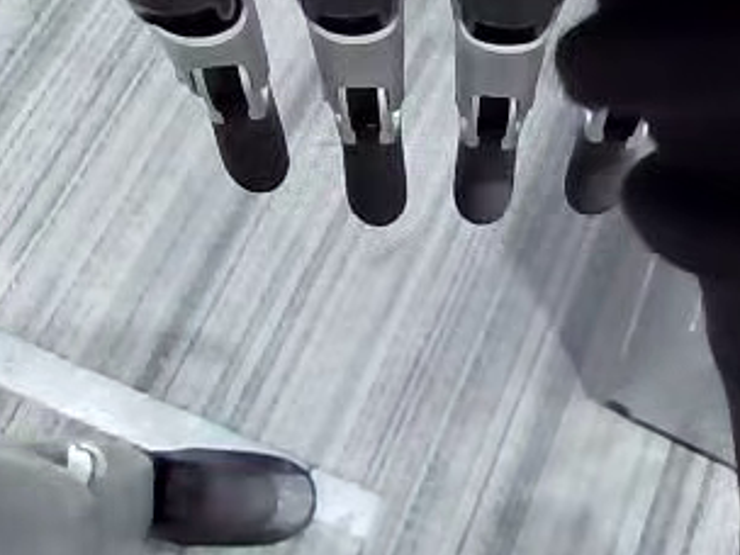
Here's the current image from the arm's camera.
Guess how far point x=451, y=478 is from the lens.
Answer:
About 57.6 centimetres
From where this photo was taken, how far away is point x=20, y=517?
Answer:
About 22.0 centimetres
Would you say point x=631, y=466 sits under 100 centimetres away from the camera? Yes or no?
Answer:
Yes
